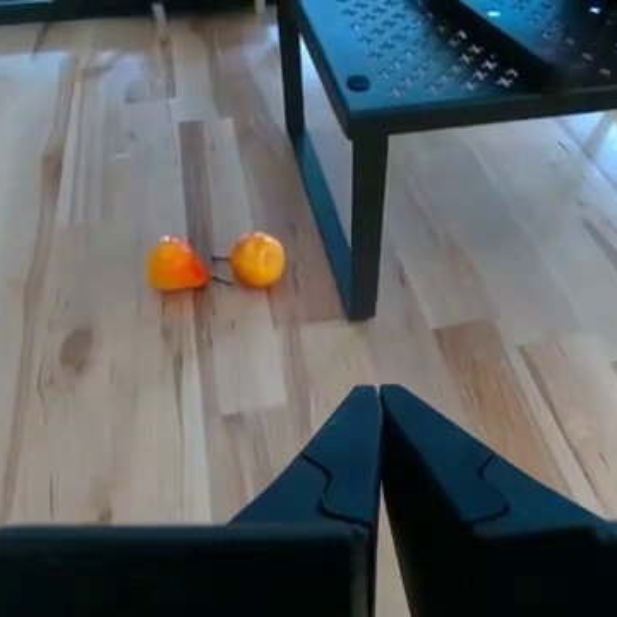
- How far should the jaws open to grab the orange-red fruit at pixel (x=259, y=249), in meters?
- 0.031 m
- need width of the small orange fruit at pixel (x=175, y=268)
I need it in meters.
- 0.031 m
